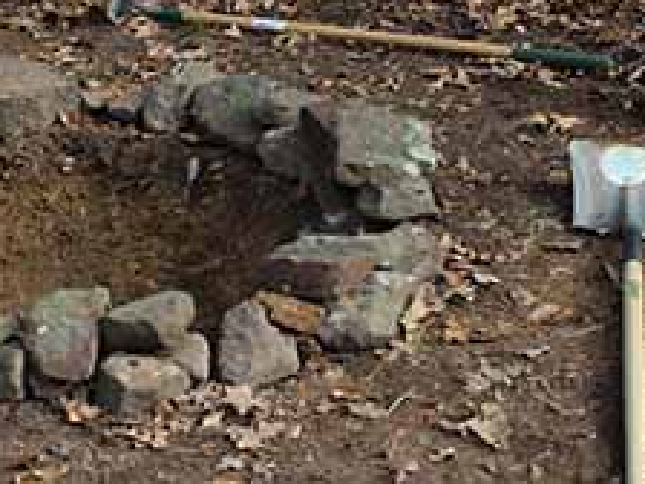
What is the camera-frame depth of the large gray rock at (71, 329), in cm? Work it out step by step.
Edges: (65, 288), (65, 383)
Physical size across the view ~ 26.7 cm
Apparent size = 383 - 288 = 95 px
Focal length ~ 1710 px
Distance from the camera = focal length * physical size / apparent size = 1710 * 26.7 / 95 = 480.6 cm
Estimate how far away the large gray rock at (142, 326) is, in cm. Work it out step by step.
Edges: (100, 338), (196, 311)
Physical size across the view ~ 28.1 cm
Apparent size = sqrt((196 - 100)**2 + (338 - 311)**2) = 100 px
Distance from the camera = focal length * physical size / apparent size = 1710 * 28.1 / 100 = 480.5 cm
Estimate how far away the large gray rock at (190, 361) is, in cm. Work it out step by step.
Edges: (169, 344), (208, 379)
Physical size across the view ~ 14.7 cm
Apparent size = sqrt((208 - 169)**2 + (379 - 344)**2) = 52 px
Distance from the camera = focal length * physical size / apparent size = 1710 * 14.7 / 52 = 483.4 cm
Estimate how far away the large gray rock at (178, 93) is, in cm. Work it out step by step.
Edges: (198, 61), (149, 130)
Physical size across the view ~ 31.0 cm
Apparent size = sqrt((198 - 149)**2 + (130 - 61)**2) = 85 px
Distance from the camera = focal length * physical size / apparent size = 1710 * 31.0 / 85 = 623.6 cm
